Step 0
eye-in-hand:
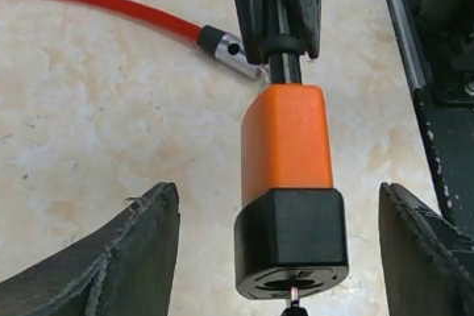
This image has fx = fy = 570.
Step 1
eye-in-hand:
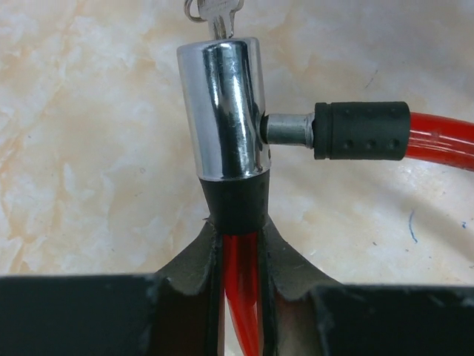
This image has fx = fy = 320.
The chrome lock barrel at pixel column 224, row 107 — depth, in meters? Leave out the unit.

0.091

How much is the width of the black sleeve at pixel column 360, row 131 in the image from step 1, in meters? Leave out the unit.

0.016

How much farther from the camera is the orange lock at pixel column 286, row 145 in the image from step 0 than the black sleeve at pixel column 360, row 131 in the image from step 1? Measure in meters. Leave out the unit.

0.028

